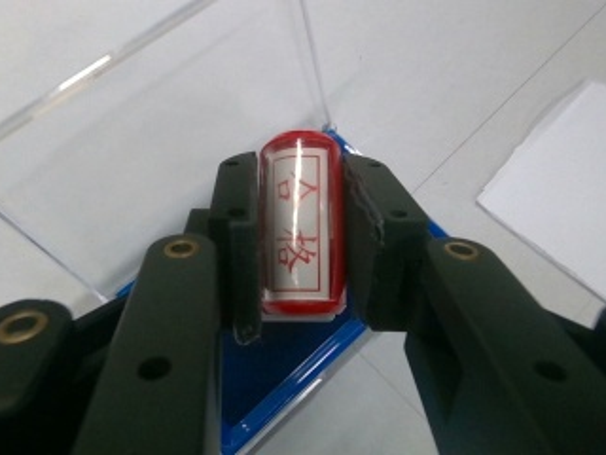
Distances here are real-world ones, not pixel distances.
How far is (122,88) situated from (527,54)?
0.238 meters

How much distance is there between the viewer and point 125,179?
0.211 m

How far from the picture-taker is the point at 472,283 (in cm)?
7.2

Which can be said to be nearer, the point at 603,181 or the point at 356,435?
the point at 356,435

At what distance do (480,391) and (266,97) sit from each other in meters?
0.204

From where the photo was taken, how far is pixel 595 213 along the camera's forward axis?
21.4 cm

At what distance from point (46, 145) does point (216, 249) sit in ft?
0.616

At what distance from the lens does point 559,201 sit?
0.215 metres

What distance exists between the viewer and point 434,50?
249mm

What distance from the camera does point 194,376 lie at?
52 millimetres

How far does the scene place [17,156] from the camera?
21.3 cm

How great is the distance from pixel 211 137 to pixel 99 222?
0.242 feet

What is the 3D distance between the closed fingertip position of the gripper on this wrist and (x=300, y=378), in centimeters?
8.8

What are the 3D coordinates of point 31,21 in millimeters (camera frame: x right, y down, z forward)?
(-174, -132, 248)

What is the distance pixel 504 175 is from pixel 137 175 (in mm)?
191

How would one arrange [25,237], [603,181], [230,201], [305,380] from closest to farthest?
[230,201] < [305,380] < [25,237] < [603,181]

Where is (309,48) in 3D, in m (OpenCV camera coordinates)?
(0.004, -0.107, 0.247)

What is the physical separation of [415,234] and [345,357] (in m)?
0.115

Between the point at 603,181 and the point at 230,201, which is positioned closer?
the point at 230,201

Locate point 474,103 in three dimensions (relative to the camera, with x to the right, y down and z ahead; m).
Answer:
(0.095, -0.069, 0.236)

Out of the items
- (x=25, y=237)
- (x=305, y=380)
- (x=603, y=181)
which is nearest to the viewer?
(x=305, y=380)

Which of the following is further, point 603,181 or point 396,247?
point 603,181

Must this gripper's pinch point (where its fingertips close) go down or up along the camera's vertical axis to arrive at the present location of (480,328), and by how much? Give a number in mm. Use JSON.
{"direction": "down", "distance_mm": 19}

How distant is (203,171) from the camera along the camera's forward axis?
21.5cm

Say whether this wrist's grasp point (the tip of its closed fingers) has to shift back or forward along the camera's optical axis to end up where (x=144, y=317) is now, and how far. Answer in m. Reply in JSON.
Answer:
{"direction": "back", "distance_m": 0.047}

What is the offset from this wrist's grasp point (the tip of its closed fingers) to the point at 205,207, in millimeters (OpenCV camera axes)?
(-46, -6, 99)

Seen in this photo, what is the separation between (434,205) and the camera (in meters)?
0.213
